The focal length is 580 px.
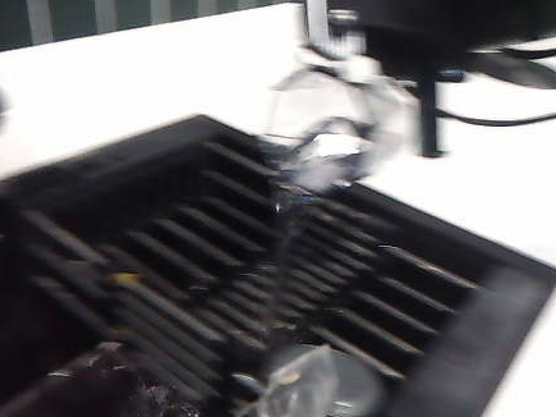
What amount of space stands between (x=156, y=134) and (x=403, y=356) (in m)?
0.31

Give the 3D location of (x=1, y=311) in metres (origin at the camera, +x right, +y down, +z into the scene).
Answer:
(-0.226, 0.084, 0.493)

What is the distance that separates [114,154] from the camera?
0.53 meters

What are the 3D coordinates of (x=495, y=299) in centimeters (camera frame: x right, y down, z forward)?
(15.1, 6.4, 39.6)

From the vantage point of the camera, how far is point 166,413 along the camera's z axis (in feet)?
1.79

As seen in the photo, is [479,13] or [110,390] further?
[110,390]

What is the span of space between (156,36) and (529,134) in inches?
17.95

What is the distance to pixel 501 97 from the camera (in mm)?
779

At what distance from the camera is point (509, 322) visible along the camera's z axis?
1.234 feet

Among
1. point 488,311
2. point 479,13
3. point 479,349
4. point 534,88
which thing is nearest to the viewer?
point 479,13

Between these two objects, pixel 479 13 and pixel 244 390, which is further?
pixel 244 390

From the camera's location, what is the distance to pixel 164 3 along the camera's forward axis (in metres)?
0.69

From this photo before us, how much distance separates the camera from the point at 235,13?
79.0cm

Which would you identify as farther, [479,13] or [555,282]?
[555,282]

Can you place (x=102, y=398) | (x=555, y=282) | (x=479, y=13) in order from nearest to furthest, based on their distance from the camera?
(x=479, y=13), (x=555, y=282), (x=102, y=398)

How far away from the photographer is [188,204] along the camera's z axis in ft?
1.95

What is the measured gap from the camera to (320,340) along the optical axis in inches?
17.64

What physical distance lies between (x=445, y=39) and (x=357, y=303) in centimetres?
25.6

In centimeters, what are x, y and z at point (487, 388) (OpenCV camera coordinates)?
(12.0, 10.3, 32.8)

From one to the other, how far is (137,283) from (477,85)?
608mm

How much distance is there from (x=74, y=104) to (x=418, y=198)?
1.207 feet

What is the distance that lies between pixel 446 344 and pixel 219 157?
313 millimetres

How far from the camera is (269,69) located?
0.79 m
